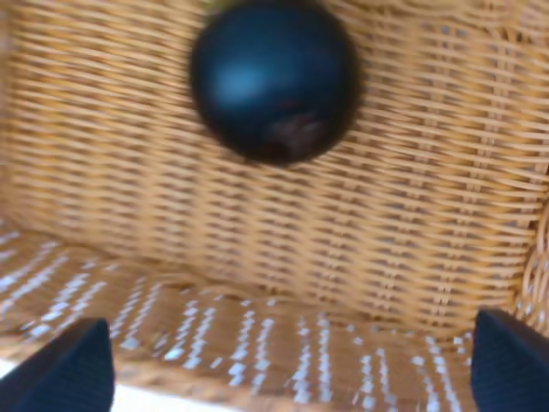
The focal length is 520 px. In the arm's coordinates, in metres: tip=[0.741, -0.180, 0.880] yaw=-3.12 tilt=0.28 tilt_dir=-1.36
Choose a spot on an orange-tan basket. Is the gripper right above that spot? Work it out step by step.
Orange-tan basket: at (201, 295)
Spot straight below the gripper: (286, 238)
Error right in the image ≈ -0.040 m
Error up in the image ≈ -0.027 m
Image right, in the arm's axes = (cos(yaw), sin(yaw)) = (cos(-3.12), sin(-3.12)) = (-1.000, -0.022)
Image up, in the arm's axes = (-sin(yaw), cos(yaw)) = (0.022, -1.000)
Move = error right * image right + error up * image up = -0.040 * (-1.000, -0.022) + (-0.027) * (0.022, -1.000) = (0.039, 0.028) m
New position = tip + move = (0.741, -0.180) + (0.039, 0.028) = (0.780, -0.152) m
Length of the move = sqrt(0.039^2 + 0.028^2) = 0.048 m
Lined up (within 0.02 m)? 0.048 >= 0.02, so no
